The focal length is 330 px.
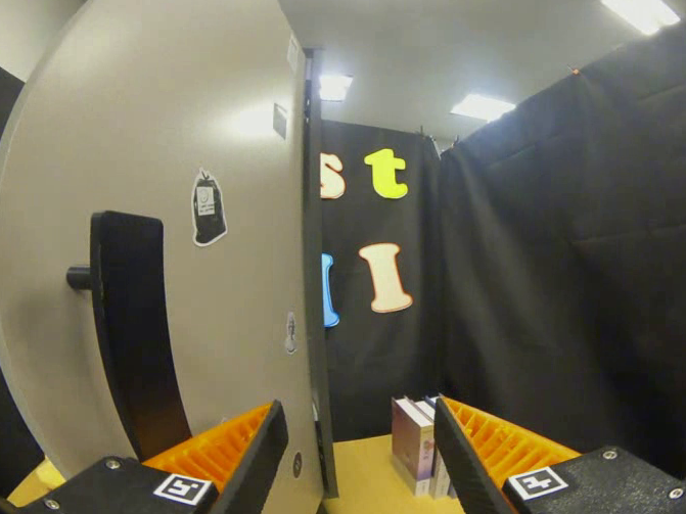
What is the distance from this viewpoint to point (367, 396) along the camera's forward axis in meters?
1.122

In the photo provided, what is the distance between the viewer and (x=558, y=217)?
843 millimetres

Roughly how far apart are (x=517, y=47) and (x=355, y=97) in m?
1.613

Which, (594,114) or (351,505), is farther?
(594,114)

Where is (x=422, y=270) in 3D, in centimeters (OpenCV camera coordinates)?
(32.8, 6.2, 135.1)

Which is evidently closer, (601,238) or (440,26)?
(601,238)

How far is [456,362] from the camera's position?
1163 mm

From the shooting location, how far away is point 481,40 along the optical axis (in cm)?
185.3

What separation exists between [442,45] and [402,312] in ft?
7.608

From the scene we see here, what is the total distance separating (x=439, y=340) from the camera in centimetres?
125.7

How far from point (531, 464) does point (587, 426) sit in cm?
92.4

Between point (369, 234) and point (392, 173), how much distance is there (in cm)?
38.3

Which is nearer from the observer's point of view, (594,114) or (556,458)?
(556,458)

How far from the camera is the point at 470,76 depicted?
238.7cm

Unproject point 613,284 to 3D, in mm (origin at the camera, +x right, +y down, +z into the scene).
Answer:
(676, 76, 636)

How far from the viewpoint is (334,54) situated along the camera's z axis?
223.2cm

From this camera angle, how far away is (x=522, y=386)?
878 millimetres

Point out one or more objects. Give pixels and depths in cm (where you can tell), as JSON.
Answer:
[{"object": "small box", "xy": [412, 445], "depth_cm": 54.2}, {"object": "cabinet door", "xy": [149, 169]}, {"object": "dark bag-shaped sticker", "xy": [210, 207]}, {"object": "dark curved handle", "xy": [134, 331]}]
